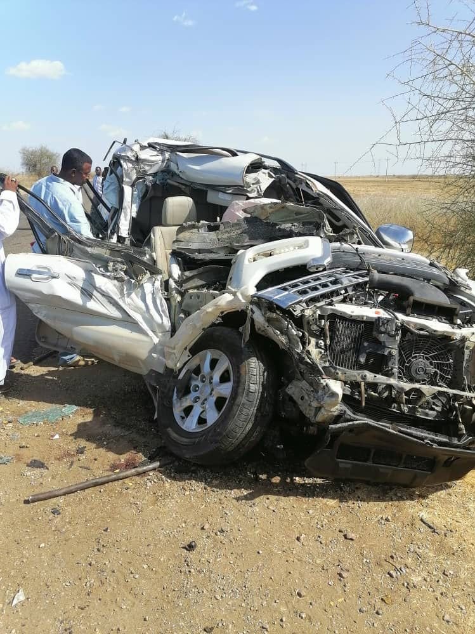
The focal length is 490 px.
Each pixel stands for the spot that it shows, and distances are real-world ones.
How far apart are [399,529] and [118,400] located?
262cm

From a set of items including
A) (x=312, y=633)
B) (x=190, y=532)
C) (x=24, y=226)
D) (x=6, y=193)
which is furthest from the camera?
(x=24, y=226)

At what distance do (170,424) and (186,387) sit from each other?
0.29 metres

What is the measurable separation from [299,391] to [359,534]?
0.88 metres

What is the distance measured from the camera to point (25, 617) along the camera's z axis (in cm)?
218

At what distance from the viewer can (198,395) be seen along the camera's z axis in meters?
3.48

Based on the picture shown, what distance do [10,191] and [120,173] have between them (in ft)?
3.75

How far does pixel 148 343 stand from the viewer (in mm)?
3909

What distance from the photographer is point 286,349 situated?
2.96 m

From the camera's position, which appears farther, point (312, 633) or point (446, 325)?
point (446, 325)

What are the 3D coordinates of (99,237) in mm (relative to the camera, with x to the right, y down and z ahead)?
(-1665, -960, 5918)

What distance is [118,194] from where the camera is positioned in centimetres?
514

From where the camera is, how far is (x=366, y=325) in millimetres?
2998

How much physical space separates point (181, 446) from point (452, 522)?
69.4 inches

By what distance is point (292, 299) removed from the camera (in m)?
3.01

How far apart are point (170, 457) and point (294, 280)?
4.99 feet

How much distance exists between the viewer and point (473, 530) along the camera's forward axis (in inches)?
114

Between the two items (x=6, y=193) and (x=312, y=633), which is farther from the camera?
(x=6, y=193)

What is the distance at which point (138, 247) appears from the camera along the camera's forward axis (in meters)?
5.15

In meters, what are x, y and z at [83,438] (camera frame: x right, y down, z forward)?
(-1.19, 0.94, 3.77)

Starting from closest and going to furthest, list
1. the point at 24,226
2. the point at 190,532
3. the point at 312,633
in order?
the point at 312,633 < the point at 190,532 < the point at 24,226

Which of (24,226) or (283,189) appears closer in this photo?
(283,189)

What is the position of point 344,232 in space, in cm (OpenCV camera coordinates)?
(92, -72, 418)
